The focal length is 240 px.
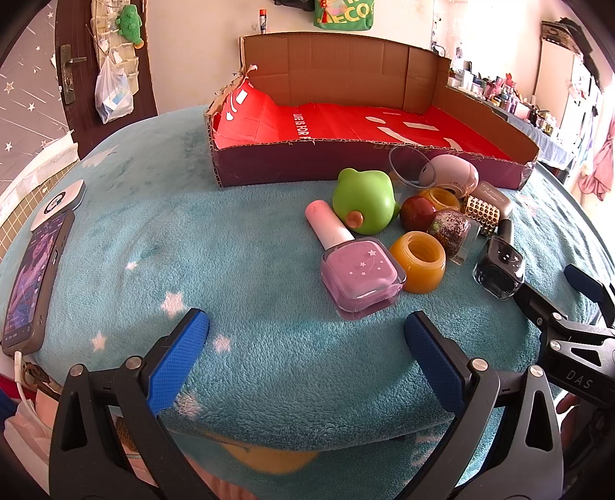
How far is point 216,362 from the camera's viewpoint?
9.3 centimetres

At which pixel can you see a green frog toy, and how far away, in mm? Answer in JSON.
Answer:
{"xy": [363, 200], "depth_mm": 131}

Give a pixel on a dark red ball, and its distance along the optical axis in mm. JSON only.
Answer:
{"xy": [417, 213], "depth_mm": 141}

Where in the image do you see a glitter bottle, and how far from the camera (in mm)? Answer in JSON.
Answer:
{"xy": [452, 230], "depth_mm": 125}

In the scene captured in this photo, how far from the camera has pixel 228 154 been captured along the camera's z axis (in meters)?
0.15

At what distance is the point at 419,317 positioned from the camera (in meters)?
0.09

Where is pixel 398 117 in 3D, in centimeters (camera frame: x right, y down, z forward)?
(15.7, -21.7, 33.6)

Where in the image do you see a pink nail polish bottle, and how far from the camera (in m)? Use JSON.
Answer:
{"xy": [361, 277], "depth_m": 0.105}

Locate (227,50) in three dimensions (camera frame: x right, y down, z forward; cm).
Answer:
(-43.9, -111.4, 95.5)

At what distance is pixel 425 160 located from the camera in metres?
0.17

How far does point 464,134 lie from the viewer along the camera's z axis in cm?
28.3

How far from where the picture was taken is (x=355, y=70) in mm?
311

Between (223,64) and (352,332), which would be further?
(223,64)

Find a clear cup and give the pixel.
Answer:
(407,167)

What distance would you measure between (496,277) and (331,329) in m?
0.11

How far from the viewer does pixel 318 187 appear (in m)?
0.18

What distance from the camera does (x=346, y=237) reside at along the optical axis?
0.425 feet

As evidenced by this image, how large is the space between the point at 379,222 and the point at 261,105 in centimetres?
26.6

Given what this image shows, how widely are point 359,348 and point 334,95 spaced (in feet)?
1.28

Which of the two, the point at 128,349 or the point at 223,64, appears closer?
the point at 128,349

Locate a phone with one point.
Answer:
(30, 284)

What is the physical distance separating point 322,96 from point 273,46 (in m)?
0.12

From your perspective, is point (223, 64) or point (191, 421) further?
point (223, 64)
